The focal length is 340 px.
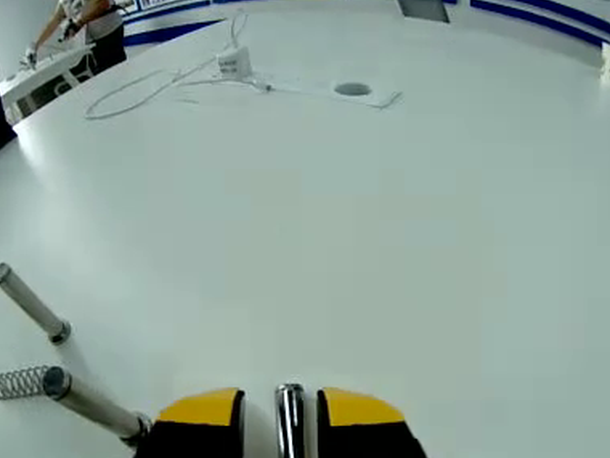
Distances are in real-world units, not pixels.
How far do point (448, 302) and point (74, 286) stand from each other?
0.220m

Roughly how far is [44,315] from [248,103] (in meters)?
0.294

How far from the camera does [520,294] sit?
0.150 m

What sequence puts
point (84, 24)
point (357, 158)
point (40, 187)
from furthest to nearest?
point (84, 24)
point (40, 187)
point (357, 158)

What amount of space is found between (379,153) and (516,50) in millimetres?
557

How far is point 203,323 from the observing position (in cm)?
15.7

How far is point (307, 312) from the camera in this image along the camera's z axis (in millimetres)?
158

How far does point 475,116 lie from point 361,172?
0.161m

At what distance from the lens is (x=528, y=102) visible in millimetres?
325

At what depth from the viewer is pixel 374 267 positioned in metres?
0.174

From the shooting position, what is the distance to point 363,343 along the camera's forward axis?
5.65 inches

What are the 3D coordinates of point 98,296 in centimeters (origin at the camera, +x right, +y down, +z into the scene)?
(-12.3, 4.1, 17.2)

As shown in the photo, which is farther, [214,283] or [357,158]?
[357,158]

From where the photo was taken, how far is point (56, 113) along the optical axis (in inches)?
19.26

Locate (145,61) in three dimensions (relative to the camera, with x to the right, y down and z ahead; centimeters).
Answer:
(-35.4, -38.0, 63.3)

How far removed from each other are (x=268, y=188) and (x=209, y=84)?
27.5 cm

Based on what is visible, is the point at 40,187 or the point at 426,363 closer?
the point at 426,363

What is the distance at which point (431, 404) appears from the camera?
0.119 m

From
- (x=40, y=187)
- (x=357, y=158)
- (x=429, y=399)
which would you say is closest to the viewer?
(x=429, y=399)

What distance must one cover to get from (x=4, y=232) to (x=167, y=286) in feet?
0.743

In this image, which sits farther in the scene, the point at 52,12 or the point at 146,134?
the point at 52,12

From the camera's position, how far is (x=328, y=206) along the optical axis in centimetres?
21.2

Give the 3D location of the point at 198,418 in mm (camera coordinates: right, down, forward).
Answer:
(-29, 54, 81)
